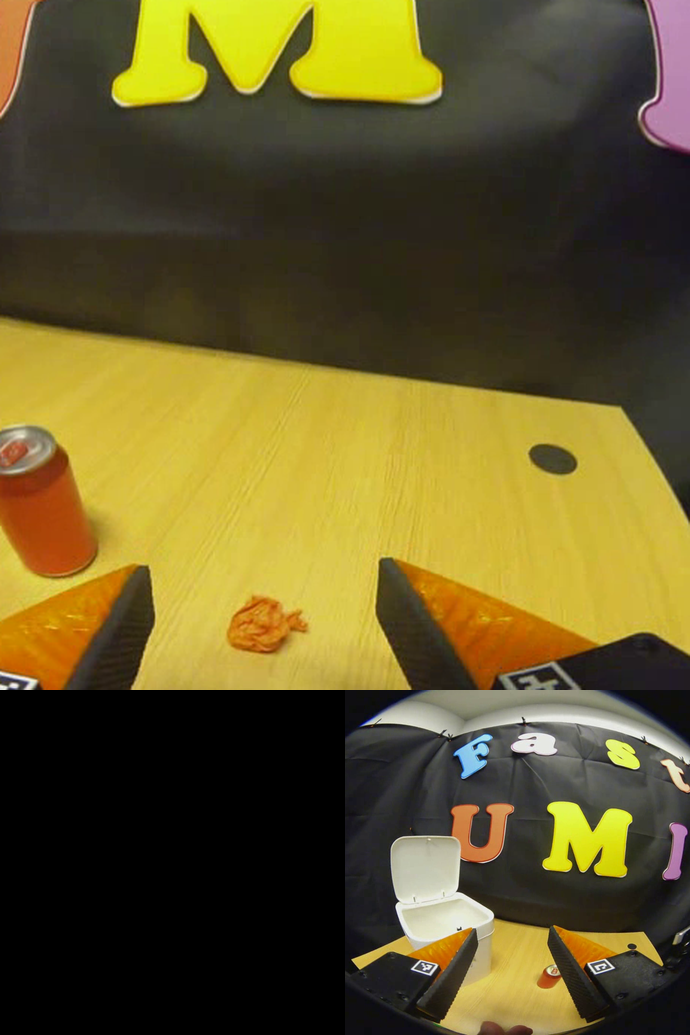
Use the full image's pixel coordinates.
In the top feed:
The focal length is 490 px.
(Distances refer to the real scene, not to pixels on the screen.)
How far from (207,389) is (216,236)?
196mm

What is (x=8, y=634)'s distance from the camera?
0.242 feet

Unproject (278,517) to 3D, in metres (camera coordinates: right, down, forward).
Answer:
(-0.048, 0.151, 0.344)

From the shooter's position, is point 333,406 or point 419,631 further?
point 333,406

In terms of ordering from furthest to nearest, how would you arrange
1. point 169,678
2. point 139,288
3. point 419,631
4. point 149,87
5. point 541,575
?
point 139,288, point 149,87, point 541,575, point 169,678, point 419,631

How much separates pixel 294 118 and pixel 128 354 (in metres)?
0.387

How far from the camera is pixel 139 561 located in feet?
0.915

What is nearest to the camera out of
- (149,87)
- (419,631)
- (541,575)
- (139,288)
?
(419,631)

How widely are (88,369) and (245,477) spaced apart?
279 mm

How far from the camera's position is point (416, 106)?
1.332 ft

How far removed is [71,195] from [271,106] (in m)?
0.282

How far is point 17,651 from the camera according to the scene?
67 millimetres

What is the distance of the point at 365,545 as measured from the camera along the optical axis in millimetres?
326

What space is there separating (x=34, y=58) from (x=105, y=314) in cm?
43.0

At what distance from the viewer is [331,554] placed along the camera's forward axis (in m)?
0.313

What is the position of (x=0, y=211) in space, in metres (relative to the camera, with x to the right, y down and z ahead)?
(-0.459, -0.219, 0.505)

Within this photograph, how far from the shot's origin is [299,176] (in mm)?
457

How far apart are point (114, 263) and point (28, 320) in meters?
0.222

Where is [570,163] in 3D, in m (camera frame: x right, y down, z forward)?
(0.230, -0.202, 0.406)

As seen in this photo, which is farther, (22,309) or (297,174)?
(22,309)

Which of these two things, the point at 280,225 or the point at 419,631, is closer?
the point at 419,631

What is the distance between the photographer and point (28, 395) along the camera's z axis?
1.474 ft

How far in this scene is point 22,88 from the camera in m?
0.434
